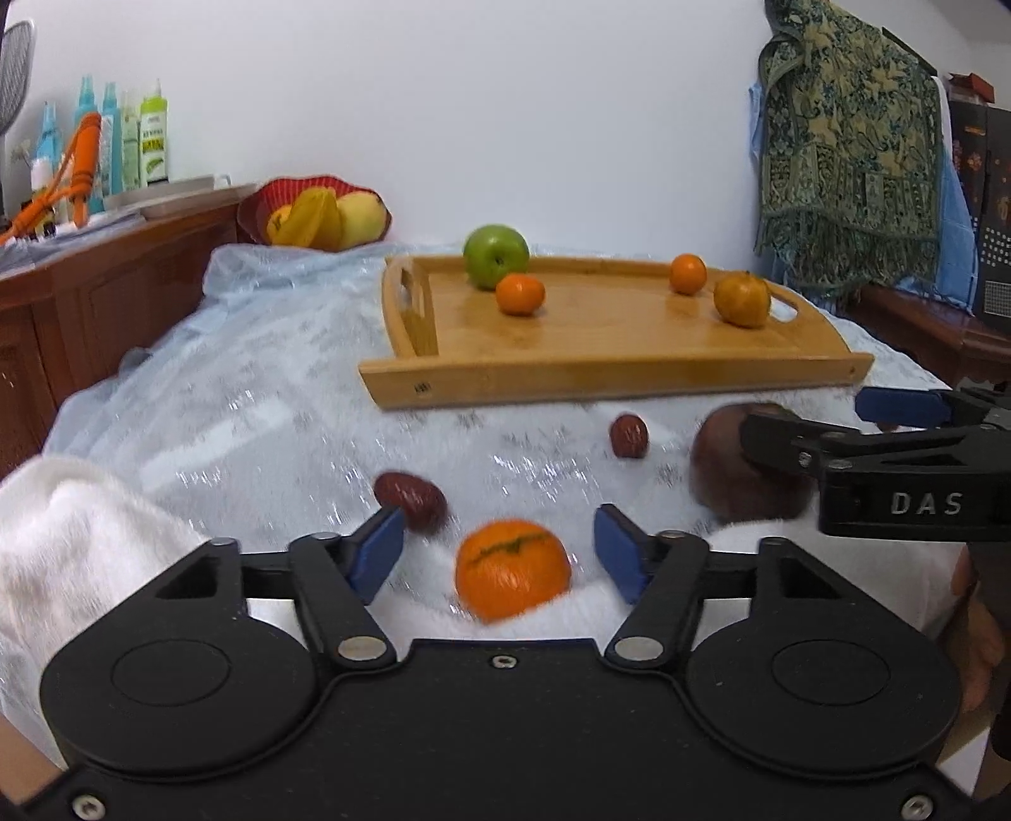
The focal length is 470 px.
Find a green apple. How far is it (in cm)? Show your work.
Location: (496, 252)
Edges: (466, 269), (523, 238)
Span in pixels = sqrt((523 - 466)^2 + (269 - 238)^2) = 65 px
Real span ≈ 5.5 cm
Depth = focal length * real span / span in pixels = 470 * 5.5 / 65 = 39.8 cm
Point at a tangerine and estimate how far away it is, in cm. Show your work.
Location: (510, 566)
Edges: (457, 589), (561, 543)
Span in pixels = sqrt((561 - 457)^2 + (589 - 543)^2) = 114 px
Real span ≈ 3.7 cm
Depth = focal length * real span / span in pixels = 470 * 3.7 / 114 = 15.3 cm
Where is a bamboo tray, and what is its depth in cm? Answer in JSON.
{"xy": [612, 331], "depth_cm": 33.8}
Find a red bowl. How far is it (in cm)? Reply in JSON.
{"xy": [278, 192], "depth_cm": 60.2}
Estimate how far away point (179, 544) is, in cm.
13.3
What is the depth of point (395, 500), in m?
0.175
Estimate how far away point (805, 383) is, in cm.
29.2
